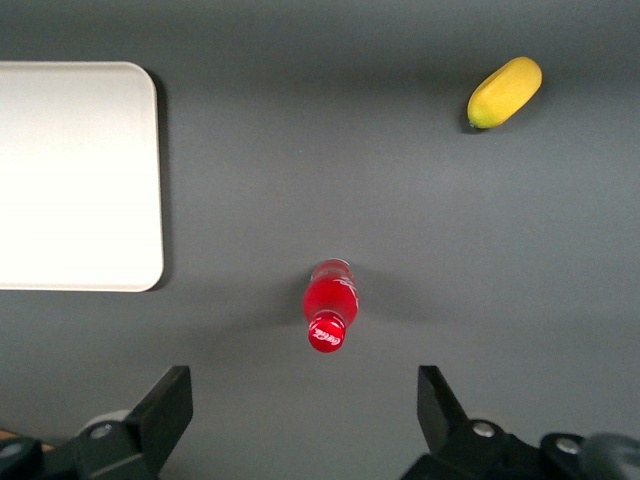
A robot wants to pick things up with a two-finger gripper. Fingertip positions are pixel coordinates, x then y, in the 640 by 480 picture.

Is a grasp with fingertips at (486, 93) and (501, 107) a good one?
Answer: No

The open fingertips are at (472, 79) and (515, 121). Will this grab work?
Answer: Yes

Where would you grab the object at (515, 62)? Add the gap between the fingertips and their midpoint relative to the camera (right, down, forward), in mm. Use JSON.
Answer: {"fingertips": [[478, 74], [517, 118]], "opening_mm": 65, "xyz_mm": [190, -158, 419]}

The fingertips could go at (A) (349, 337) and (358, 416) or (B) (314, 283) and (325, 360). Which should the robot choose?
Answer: B

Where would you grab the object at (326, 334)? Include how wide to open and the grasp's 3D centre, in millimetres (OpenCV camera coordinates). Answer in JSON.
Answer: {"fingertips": [[296, 320], [358, 328]], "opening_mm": 50, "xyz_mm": [2, 68, 314]}

